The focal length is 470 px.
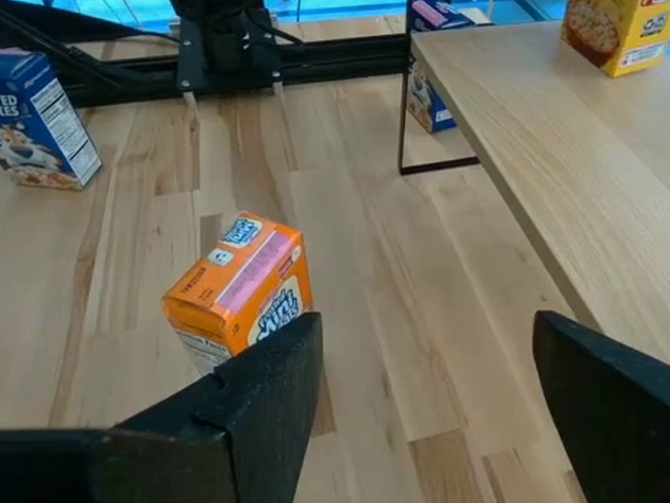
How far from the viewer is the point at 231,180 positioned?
1.624 feet

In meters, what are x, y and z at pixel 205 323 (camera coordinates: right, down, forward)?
(-0.063, 0.036, 0.241)

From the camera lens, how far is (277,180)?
1.608ft

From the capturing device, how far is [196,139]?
1.786 feet

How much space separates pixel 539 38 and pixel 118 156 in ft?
1.437

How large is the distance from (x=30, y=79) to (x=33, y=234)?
13.5cm

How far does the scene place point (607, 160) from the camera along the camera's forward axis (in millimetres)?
263

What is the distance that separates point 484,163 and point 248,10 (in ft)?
1.426

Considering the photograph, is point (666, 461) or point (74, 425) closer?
point (666, 461)

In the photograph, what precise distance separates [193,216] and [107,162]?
137mm

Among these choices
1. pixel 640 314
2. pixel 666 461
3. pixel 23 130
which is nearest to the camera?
pixel 666 461

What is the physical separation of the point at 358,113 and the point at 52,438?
0.562 meters

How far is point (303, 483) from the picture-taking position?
298mm

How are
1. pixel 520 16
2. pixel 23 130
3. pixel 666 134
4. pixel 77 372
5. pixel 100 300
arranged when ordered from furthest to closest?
pixel 520 16 > pixel 23 130 > pixel 100 300 > pixel 77 372 > pixel 666 134

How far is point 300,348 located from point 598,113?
0.982ft

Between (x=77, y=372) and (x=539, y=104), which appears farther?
(x=77, y=372)

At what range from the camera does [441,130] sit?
0.533 m

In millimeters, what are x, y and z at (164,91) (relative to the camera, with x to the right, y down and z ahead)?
(-206, -197, 597)

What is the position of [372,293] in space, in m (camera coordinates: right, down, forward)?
(0.033, 0.035, 0.391)

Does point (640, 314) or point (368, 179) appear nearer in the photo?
point (640, 314)

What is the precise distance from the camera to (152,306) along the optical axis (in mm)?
396

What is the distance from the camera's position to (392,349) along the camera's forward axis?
1.166 ft

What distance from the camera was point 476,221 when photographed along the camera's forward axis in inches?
17.30
